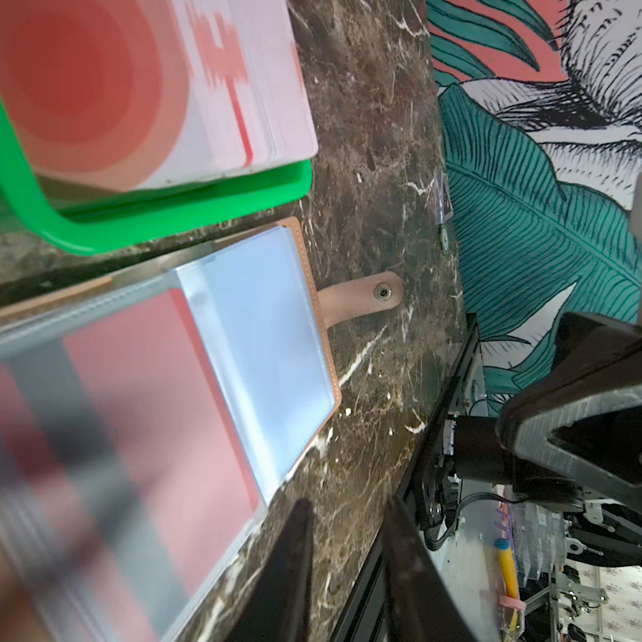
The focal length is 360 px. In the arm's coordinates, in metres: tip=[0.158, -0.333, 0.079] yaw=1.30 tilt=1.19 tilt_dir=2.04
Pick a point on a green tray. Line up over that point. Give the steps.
Green tray: pixel (0, 179)
Spot straight below the gripper: (202, 490)
Gap right in the image ≈ -0.072 m
Gap up in the image ≈ 0.061 m
Image right, in the arm's axes = (cos(yaw), sin(yaw)) = (cos(1.30), sin(1.30)) = (0.267, 0.964)
Image up, in the arm's axes = (-sin(yaw), cos(yaw)) = (-0.964, 0.267)
Move = gap right × image right + gap up × image up = -0.072 × (0.267, 0.964) + 0.061 × (-0.964, 0.267) = (-0.078, -0.053) m
New position = tip + move = (0.158, -0.333) + (-0.078, -0.053) = (0.080, -0.386) m
Distance to move = √((-0.078)² + (-0.053)²) = 0.094 m
Lined up to begin with (within 0.02 m)? 0.094 ≥ 0.02, so no
